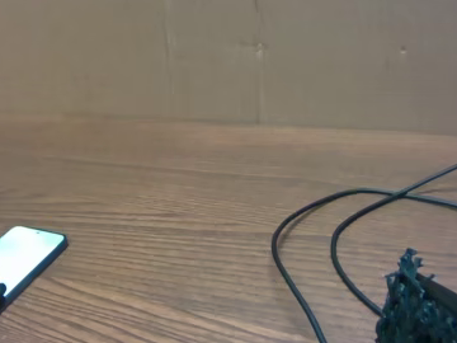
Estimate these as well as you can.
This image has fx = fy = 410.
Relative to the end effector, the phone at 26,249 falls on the left.
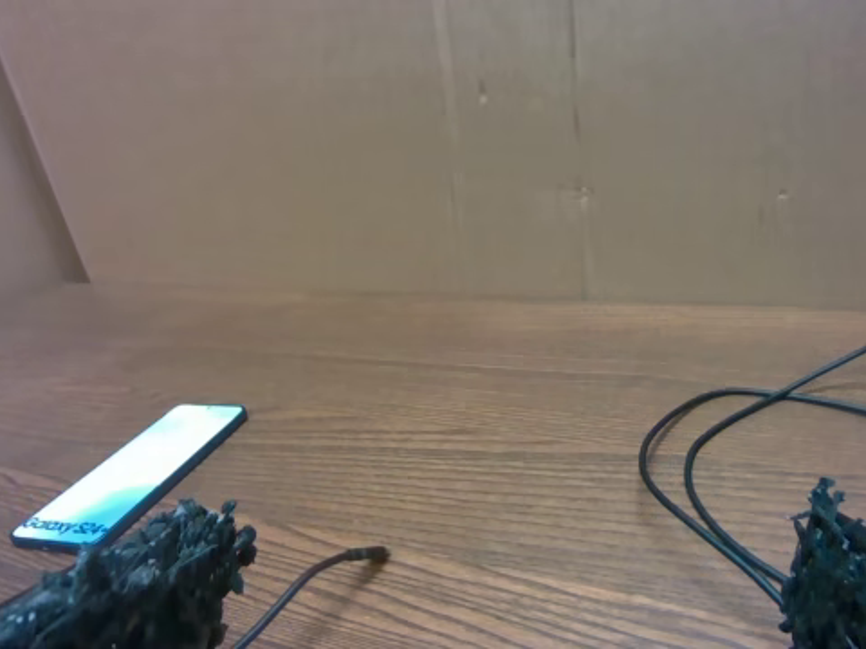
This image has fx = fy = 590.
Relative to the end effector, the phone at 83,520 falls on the left.
